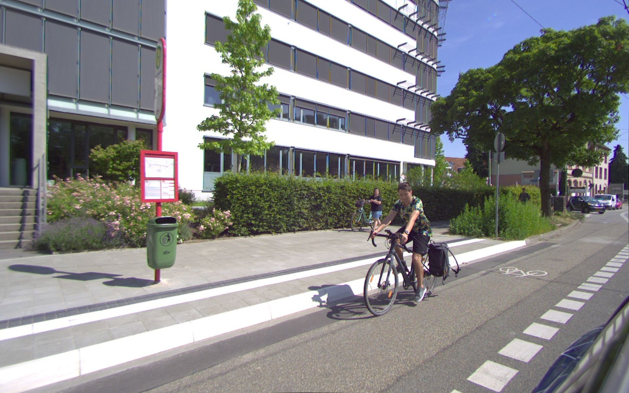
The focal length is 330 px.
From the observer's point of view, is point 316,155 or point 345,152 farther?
point 316,155

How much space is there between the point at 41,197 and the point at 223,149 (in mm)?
5179

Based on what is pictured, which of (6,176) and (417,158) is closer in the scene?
(6,176)

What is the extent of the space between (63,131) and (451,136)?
23635 mm

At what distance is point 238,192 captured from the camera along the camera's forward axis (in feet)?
30.7

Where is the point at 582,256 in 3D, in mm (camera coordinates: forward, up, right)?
(8032, -1520, 6727)

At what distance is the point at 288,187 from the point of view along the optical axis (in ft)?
34.2

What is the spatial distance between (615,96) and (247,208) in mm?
20434

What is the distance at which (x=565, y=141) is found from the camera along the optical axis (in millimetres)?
18234

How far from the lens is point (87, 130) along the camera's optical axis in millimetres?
14378

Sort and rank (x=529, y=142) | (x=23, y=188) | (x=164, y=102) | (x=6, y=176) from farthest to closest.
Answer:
(x=529, y=142), (x=6, y=176), (x=23, y=188), (x=164, y=102)

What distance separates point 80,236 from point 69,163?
938cm

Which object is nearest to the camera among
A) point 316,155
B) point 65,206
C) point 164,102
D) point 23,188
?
point 164,102

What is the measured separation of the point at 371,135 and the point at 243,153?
16.5 metres

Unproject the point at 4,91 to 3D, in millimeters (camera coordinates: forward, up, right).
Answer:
(10912, 3260, -10255)

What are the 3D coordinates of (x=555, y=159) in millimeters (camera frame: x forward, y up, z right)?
(18814, 1826, 14158)

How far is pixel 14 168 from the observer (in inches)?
523

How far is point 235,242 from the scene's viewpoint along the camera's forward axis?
28.0 ft

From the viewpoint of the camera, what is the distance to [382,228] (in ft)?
15.0

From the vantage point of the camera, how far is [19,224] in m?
7.78

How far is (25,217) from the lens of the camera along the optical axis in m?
8.06

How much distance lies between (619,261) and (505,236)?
120 inches

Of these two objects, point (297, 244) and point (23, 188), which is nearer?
point (297, 244)
